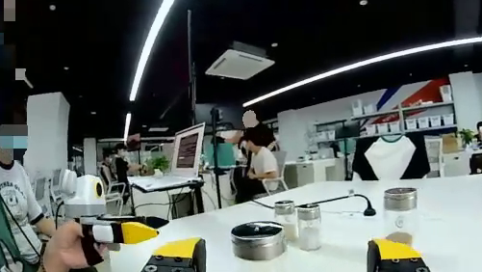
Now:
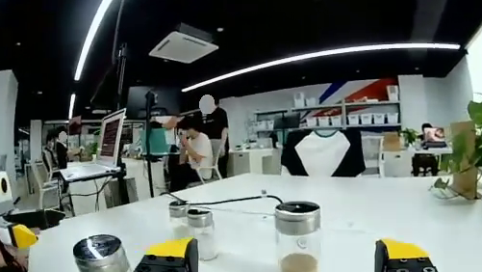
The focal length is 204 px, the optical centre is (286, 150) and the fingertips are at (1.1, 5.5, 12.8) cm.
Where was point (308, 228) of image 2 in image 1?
[408, 205]
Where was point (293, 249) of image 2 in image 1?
[393, 228]
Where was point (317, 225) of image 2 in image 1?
[415, 203]
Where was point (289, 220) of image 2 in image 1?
[395, 199]
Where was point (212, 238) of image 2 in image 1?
[318, 231]
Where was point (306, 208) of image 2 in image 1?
[407, 190]
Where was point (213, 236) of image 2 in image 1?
[319, 229]
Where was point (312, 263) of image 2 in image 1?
[409, 236]
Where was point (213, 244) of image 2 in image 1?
[318, 236]
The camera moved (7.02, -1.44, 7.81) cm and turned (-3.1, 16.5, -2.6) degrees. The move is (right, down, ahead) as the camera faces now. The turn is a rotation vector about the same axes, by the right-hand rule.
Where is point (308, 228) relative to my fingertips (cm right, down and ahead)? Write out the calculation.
In image 1: (408, 205)
Lens distortion: too large to triangulate
Depth ≈ 20.9 cm
Right of the camera ≈ 2.4 cm
Down from the camera ≈ 8.4 cm
Offset = (right, down, depth) − fingertips = (2.4, 8.4, 20.9) − (1.1, 5.5, 12.8) = (1.3, 2.9, 8.1) cm
Between the fingers? no
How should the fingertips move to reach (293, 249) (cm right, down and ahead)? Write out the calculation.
In image 1: (393, 228)
Lens distortion: too large to triangulate
Depth ≈ 21.2 cm
Right of the camera ≈ 0.8 cm
Down from the camera ≈ 11.2 cm
Offset = (right, down, depth) − fingertips = (0.8, 11.2, 21.2) − (1.1, 5.5, 12.8) = (-0.3, 5.7, 8.4) cm
Between the fingers? no
